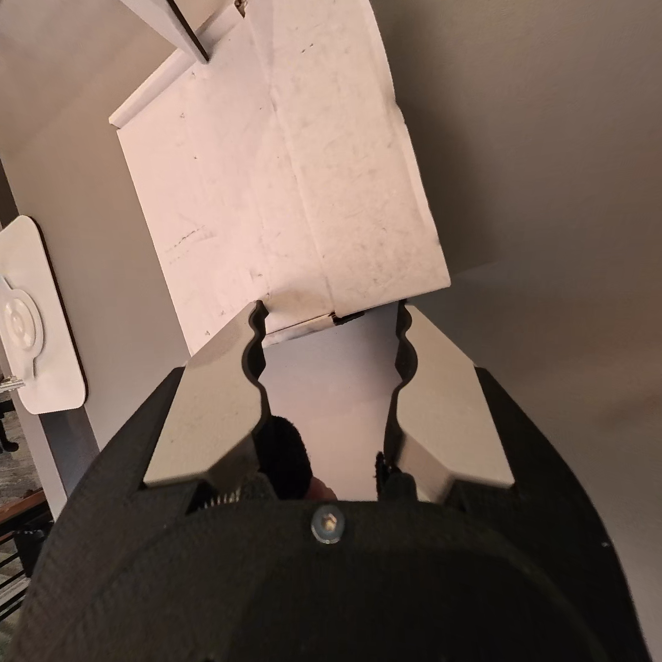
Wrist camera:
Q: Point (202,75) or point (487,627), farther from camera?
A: Point (202,75)
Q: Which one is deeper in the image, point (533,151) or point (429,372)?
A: Point (533,151)
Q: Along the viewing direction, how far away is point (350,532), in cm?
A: About 4.8 centimetres
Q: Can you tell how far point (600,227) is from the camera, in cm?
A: About 12.9 centimetres
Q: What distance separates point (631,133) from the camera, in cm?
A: About 12.1 centimetres
